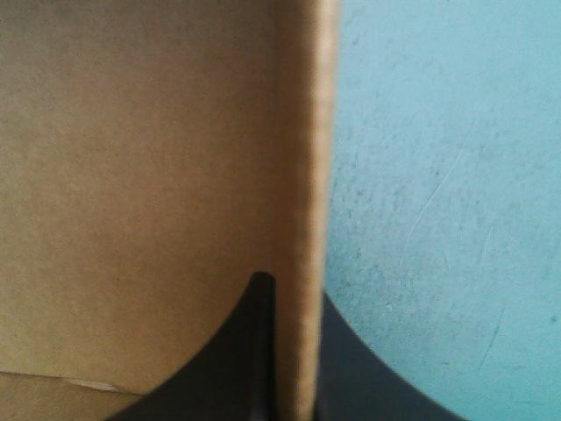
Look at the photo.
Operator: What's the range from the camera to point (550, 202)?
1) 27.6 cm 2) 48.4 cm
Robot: 1
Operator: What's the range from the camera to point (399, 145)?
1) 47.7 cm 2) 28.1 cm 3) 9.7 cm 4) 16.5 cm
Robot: 2
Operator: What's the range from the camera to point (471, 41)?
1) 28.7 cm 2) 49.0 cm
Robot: 1
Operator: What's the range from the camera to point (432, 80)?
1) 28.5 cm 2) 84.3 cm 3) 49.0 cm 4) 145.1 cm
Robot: 1
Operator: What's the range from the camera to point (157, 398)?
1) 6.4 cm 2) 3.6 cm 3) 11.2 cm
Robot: 1
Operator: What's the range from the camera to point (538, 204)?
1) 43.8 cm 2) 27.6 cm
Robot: 2
